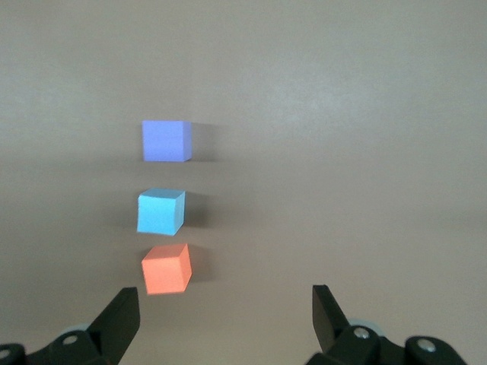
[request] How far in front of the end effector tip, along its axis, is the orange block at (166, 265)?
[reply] 300 millimetres
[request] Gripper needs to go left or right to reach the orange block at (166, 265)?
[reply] left
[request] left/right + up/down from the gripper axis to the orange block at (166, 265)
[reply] left by 114 millimetres and down by 108 millimetres
